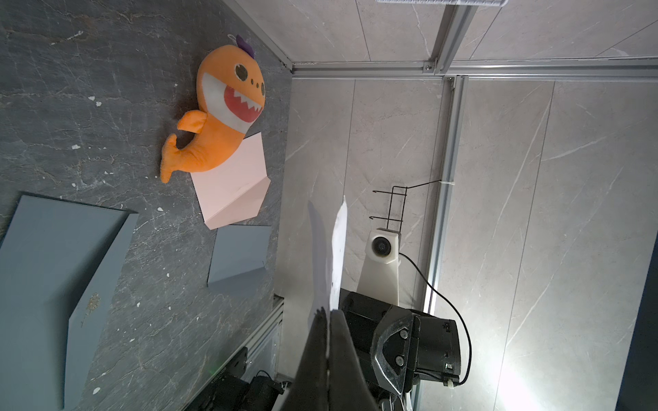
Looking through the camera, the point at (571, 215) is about 58.1 cm away.
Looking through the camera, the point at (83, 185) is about 25.8 cm away.
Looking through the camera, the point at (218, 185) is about 45.6 cm away.
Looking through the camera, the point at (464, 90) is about 61.5 cm away.
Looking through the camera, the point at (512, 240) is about 62.1 cm away.
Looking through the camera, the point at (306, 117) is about 77.2 cm away.
